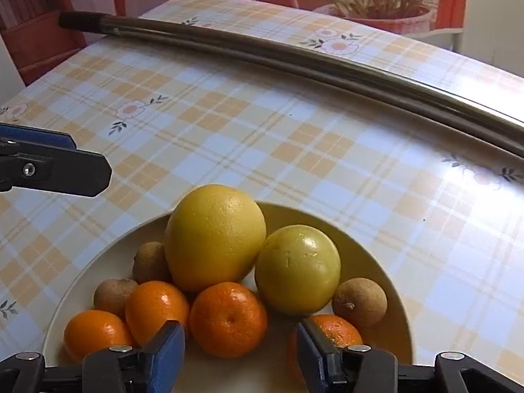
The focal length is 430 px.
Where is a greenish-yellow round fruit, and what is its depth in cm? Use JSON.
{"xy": [296, 269], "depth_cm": 20.9}
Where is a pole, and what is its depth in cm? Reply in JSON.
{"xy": [374, 75], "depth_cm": 33.8}
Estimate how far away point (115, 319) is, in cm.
22.2
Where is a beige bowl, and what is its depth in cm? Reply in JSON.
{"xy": [400, 316], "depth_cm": 19.9}
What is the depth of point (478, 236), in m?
0.252
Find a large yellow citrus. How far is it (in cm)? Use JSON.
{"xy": [215, 235], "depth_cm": 21.9}
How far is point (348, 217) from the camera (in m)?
0.278
